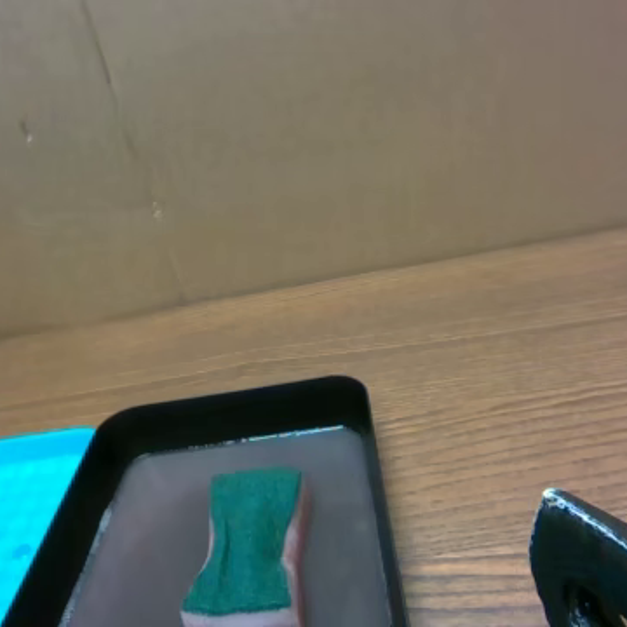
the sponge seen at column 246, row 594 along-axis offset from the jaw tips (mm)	112
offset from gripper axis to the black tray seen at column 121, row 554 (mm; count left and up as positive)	[83, -201]
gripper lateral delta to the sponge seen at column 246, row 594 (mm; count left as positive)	6
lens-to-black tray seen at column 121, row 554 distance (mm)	337
